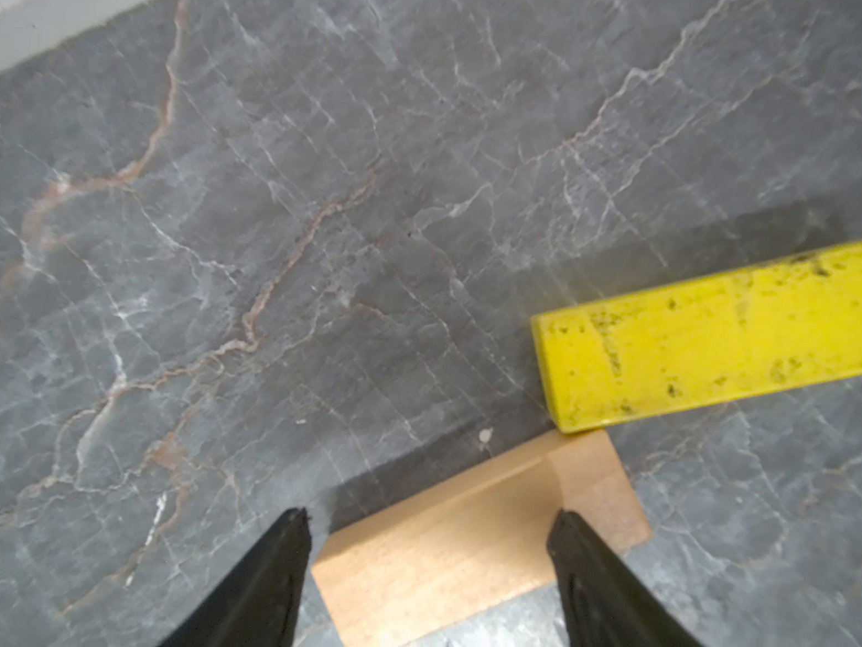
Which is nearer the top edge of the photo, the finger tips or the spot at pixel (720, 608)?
The finger tips.

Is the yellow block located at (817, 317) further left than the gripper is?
Nope.

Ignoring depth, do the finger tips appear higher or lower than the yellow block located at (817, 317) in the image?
Lower.

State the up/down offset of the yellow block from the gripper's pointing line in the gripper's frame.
Up by 4.6 centimeters.

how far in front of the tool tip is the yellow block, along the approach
~2.1 centimeters.

